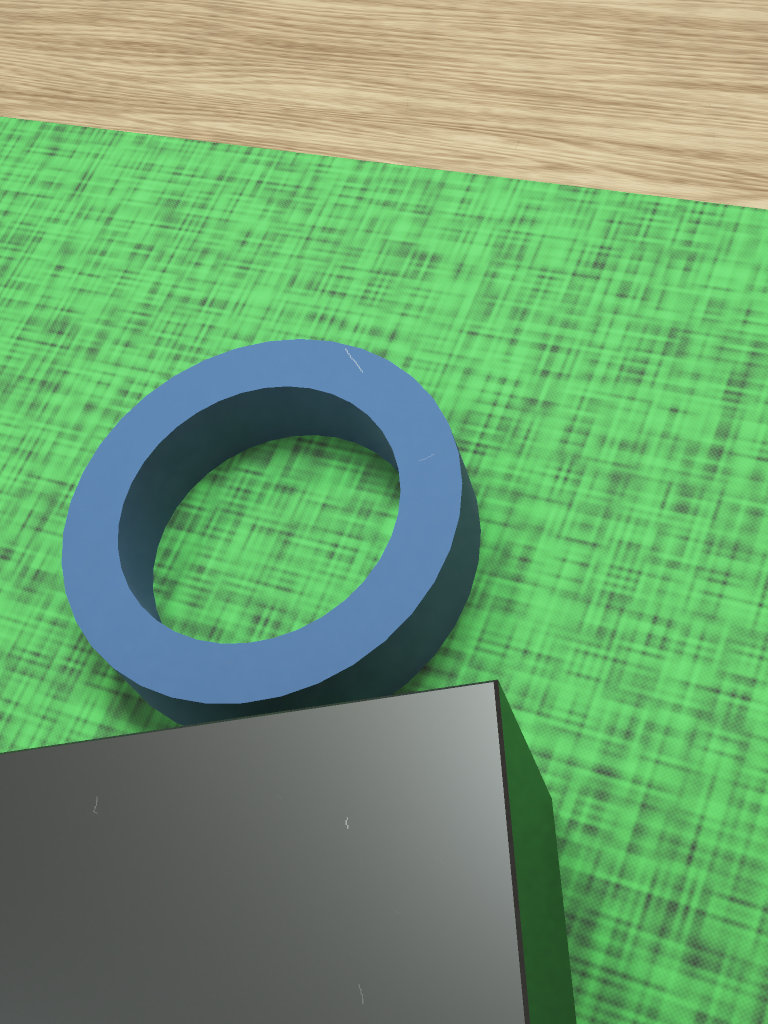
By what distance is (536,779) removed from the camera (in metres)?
0.310

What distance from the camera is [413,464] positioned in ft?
1.189

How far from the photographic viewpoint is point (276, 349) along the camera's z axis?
39.3 cm

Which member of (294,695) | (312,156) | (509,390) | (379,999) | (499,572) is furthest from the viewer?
(312,156)

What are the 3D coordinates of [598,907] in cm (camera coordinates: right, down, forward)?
(4.8, 8.8, 31.9)

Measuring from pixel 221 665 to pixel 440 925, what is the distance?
0.363 feet

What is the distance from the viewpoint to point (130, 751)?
11.34 inches

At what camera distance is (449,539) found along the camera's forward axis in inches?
13.72

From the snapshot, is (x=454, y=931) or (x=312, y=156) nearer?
(x=454, y=931)

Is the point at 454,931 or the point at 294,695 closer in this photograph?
the point at 454,931

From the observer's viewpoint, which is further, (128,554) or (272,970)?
(128,554)

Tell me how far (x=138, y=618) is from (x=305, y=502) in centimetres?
6.0

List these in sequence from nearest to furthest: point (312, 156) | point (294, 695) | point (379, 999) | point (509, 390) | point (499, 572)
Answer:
point (379, 999) → point (294, 695) → point (499, 572) → point (509, 390) → point (312, 156)

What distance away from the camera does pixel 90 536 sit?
37.6cm

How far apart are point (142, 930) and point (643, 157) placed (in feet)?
3.591

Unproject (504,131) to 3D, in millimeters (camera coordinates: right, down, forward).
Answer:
(110, -348, 1313)

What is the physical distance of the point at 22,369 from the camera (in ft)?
1.466

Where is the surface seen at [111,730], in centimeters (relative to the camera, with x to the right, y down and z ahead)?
(-7.1, 5.7, 37.3)

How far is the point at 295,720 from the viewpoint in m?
0.282

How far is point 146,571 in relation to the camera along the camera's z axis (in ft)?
1.279

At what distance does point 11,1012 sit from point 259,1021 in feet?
0.160

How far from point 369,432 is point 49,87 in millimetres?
1252

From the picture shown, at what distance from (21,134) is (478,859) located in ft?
1.133
